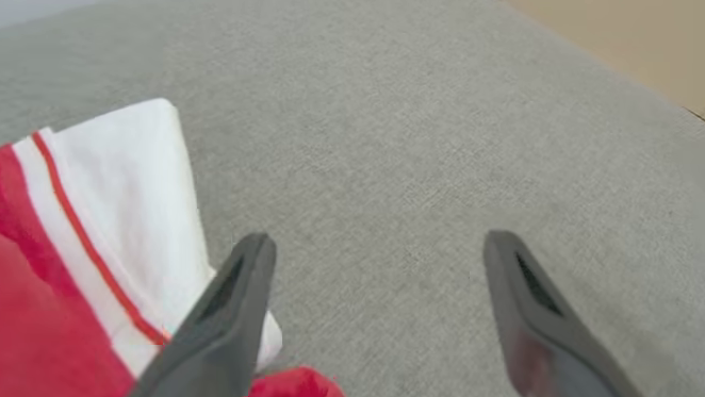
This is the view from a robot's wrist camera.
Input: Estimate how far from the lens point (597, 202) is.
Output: approx. 30.8 centimeters
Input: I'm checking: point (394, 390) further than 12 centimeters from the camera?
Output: yes
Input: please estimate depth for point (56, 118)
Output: approx. 25.5 centimeters
